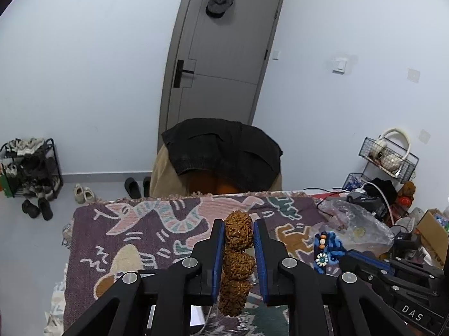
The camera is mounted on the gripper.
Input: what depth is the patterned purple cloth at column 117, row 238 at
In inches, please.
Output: ~15.2 inches
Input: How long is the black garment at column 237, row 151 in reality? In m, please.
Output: ~0.486 metres
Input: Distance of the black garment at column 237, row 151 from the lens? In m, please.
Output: ~0.758 metres
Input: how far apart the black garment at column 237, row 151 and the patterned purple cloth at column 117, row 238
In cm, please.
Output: ~52.3 centimetres
